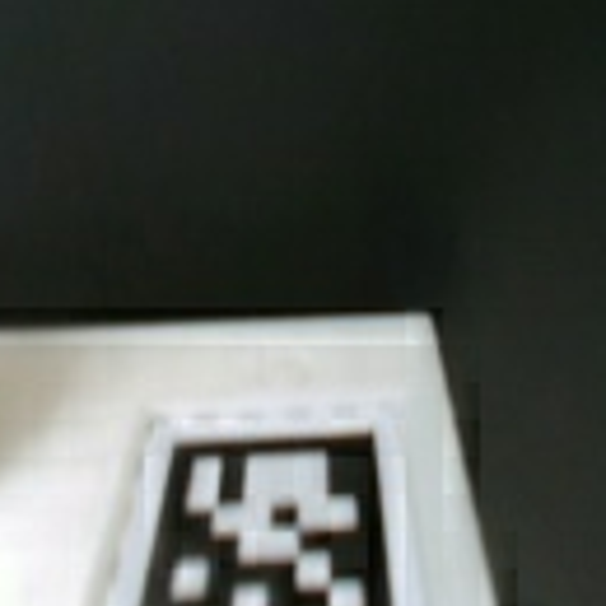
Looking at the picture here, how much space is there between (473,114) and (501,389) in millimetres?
24

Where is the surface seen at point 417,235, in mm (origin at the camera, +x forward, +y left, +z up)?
(103, -16, 5)

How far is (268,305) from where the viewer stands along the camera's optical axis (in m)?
0.10

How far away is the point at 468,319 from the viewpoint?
10.6cm

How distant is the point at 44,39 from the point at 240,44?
0.03 metres

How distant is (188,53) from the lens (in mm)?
99

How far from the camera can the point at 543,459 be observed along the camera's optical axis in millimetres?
110

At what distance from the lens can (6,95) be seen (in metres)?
0.10

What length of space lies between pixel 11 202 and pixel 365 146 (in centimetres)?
4.8

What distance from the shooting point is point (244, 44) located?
98 millimetres

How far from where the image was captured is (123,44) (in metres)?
0.10

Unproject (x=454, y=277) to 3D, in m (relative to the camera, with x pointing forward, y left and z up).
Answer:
(0.105, -0.022, 0.002)

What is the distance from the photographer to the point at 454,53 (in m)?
0.10

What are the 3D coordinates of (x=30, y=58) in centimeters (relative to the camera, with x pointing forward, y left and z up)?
(9.9, 3.6, 1.8)

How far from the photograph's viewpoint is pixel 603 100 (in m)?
0.10

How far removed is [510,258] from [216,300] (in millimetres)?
42
